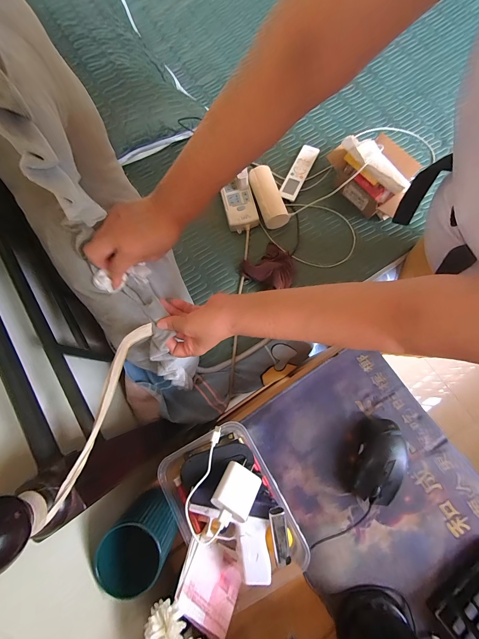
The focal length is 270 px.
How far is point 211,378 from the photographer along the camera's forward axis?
61.6 centimetres

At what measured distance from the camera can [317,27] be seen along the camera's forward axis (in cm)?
22.2

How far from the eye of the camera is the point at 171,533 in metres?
0.346

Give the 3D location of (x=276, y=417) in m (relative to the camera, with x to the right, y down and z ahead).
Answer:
(0.060, 0.157, 0.436)

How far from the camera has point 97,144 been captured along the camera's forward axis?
0.346 metres

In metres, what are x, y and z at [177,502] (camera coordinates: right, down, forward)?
(-0.088, 0.259, 0.384)

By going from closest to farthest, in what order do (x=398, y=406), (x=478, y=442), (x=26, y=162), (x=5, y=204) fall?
(x=26, y=162), (x=398, y=406), (x=5, y=204), (x=478, y=442)

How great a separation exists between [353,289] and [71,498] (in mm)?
363

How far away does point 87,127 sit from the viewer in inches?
12.97

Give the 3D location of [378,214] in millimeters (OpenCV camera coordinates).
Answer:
(365, -275, 712)

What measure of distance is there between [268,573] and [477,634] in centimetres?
26.3

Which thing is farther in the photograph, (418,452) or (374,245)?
(374,245)

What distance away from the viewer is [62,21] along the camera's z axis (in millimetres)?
737

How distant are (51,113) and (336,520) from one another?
1.947ft

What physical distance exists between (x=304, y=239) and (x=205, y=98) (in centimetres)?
55.1

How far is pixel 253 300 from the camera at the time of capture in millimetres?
348

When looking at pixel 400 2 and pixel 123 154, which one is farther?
pixel 123 154

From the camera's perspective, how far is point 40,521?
0.746 ft

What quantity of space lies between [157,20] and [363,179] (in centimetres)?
91.5

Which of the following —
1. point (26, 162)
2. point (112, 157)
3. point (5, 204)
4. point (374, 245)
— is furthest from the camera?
point (374, 245)

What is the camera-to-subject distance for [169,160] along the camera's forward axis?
0.790 m

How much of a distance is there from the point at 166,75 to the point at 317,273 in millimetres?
770
